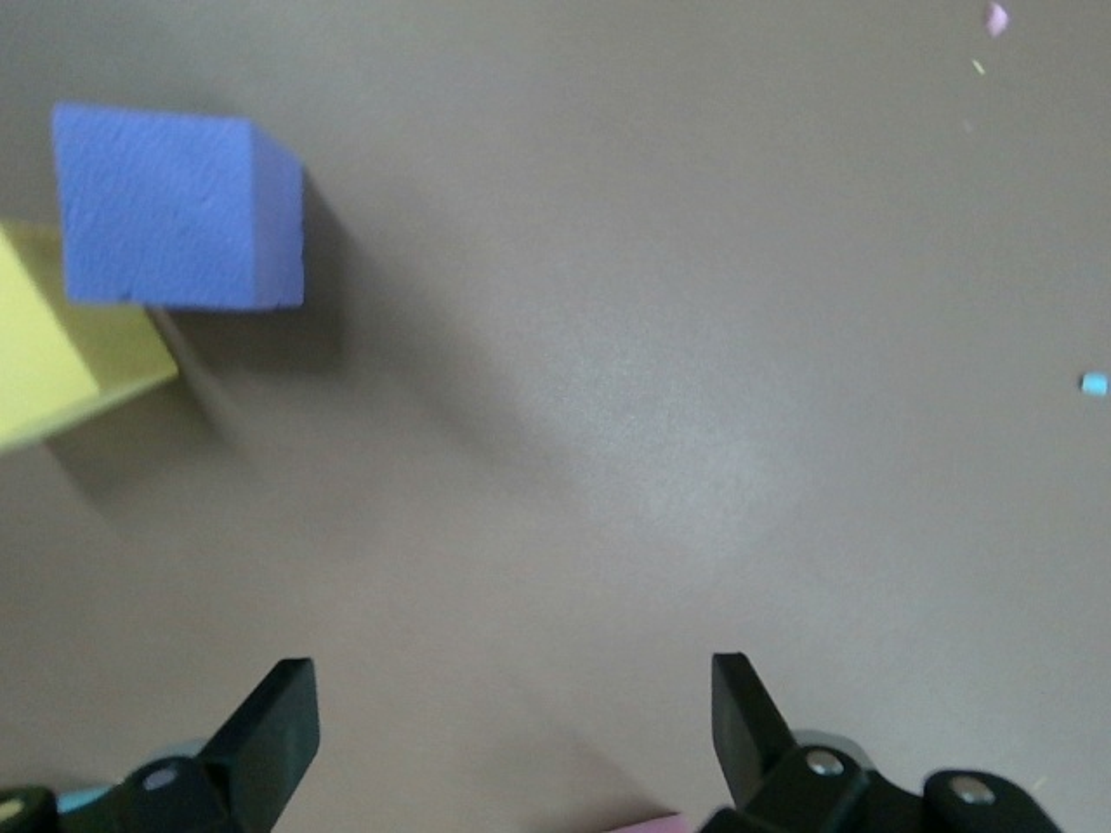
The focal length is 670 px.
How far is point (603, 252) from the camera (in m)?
0.288
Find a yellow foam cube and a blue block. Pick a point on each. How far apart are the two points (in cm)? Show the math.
Yellow foam cube: pixel (72, 360), depth ≈ 21.7 cm
Blue block: pixel (179, 203), depth ≈ 21.3 cm
Gap in the image plane ≈ 6.2 cm
Depth gap = 21.7 − 21.3 = 0.4 cm
Total distance = √(gap in the image plane² + depth gap²) = √(6.2² + 0.4²) = 6.2 cm
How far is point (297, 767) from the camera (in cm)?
13.8
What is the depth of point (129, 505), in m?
0.282
